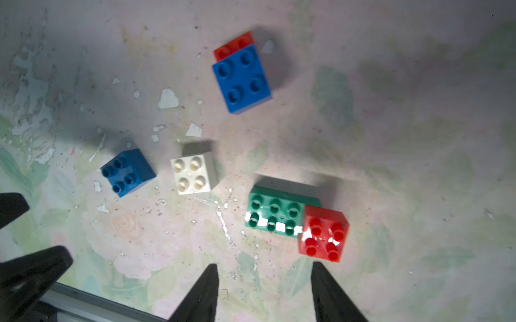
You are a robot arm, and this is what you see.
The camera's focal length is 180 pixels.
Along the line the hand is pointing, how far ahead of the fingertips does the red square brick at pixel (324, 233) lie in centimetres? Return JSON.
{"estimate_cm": 3.9}
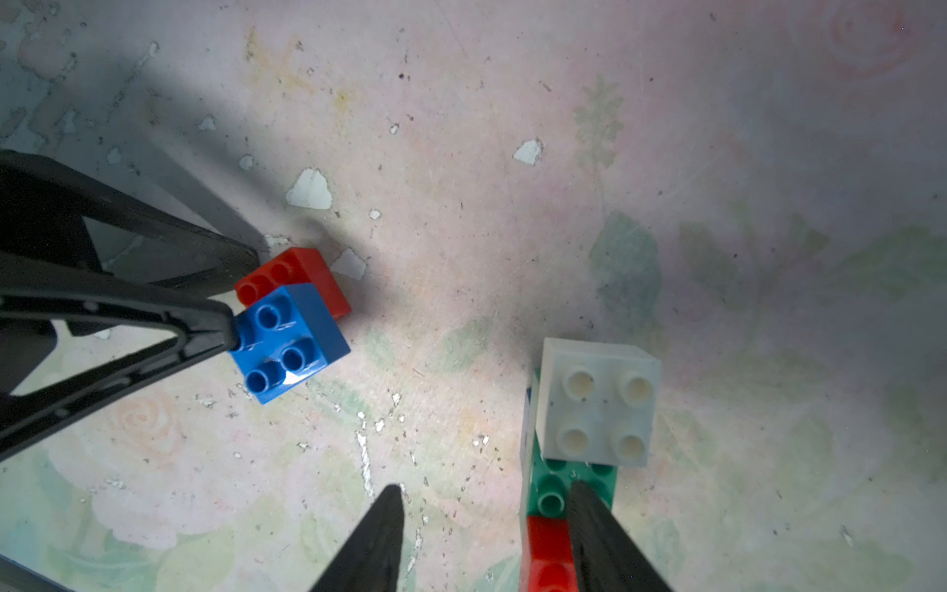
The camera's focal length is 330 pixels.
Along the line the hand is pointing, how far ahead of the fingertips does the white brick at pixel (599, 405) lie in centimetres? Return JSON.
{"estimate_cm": 1.2}
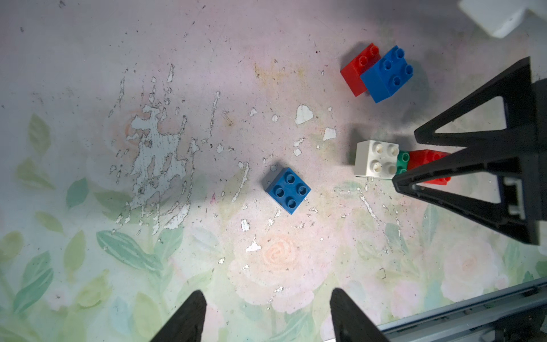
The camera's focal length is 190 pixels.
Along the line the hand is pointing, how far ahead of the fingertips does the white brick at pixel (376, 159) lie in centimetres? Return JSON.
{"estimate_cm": 11.3}
